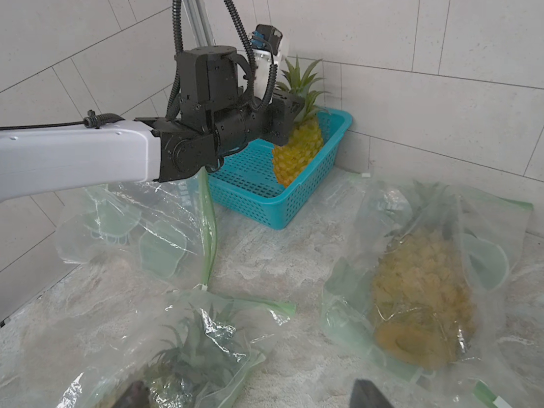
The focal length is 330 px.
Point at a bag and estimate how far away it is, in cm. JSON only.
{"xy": [412, 293], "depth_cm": 35.2}
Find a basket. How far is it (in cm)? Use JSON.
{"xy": [255, 199], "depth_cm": 54.5}
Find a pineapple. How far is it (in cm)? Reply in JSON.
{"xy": [294, 156], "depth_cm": 59.1}
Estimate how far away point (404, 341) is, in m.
0.361
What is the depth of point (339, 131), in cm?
57.6
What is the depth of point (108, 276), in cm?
63.5
